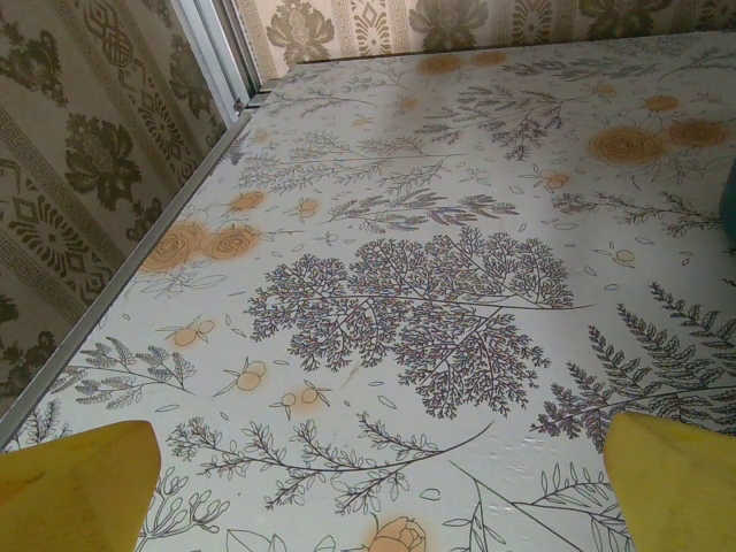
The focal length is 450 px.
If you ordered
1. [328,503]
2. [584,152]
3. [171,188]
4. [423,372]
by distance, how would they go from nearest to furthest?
[328,503], [423,372], [584,152], [171,188]

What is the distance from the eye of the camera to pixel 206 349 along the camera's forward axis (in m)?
0.215

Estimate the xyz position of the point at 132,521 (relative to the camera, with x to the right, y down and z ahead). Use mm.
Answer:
(-47, 48, 86)

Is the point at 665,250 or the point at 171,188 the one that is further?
the point at 171,188

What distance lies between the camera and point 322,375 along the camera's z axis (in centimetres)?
19.4

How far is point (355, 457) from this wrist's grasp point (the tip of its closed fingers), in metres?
0.081

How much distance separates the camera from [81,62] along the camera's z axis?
311 mm

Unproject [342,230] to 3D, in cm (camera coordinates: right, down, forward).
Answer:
(-1.7, -2.6, 25.7)

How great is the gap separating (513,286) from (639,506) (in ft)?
0.434

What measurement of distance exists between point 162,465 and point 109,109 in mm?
281

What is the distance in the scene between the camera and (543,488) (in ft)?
0.490

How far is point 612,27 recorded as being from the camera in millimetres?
367

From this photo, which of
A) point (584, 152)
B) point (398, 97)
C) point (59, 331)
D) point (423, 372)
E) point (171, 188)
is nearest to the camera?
point (423, 372)

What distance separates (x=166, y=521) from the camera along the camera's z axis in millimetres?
163

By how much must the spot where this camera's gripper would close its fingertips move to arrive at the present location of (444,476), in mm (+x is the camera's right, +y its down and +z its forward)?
(24, 36, 64)

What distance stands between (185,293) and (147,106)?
21.6 centimetres

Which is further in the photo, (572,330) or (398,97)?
(398,97)

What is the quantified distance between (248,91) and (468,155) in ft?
0.904

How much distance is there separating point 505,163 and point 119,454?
25.1 centimetres

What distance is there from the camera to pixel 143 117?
1.203ft

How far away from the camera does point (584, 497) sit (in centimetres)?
14.5

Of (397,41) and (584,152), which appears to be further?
(397,41)

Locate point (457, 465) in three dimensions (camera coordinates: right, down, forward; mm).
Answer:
(30, 67, 159)

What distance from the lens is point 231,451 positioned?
0.177 metres

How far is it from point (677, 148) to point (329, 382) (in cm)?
23.6

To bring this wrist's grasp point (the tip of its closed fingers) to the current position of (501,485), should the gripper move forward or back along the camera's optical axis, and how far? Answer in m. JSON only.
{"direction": "forward", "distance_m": 0.058}

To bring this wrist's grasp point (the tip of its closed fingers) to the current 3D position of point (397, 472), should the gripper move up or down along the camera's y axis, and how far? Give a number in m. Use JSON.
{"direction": "down", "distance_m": 0.036}
